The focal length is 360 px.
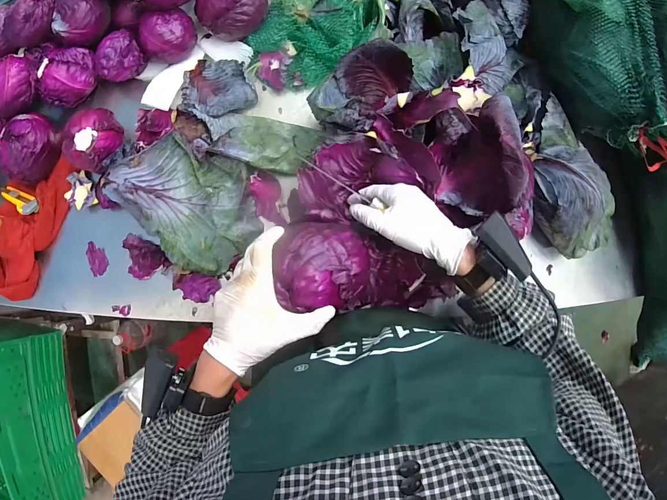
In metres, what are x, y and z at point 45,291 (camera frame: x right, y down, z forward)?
(-0.486, 0.074, 0.456)

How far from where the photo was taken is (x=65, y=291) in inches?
17.99

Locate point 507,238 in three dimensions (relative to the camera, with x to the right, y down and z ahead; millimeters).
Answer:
(171, -11, 317)

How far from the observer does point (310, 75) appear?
0.47 meters

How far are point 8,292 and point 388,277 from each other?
65.3 cm

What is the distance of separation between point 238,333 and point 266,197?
8.44 inches

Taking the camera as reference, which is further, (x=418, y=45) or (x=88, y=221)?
(x=88, y=221)

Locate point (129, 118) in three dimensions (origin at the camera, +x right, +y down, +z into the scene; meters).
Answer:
(-0.321, -0.215, 0.472)

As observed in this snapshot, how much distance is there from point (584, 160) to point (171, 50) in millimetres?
612

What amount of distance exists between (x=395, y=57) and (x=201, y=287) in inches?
15.75

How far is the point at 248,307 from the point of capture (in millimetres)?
331

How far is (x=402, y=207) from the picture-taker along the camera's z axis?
14.42 inches

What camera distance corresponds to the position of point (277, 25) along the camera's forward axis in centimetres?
43.5

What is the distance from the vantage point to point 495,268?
0.32 meters

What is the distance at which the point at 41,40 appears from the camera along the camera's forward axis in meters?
0.36

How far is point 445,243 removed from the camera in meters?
0.35

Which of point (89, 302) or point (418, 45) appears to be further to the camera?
point (89, 302)

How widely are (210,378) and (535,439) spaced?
0.29 m

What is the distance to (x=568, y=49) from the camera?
1.212 feet

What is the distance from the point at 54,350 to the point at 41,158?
1.957 ft
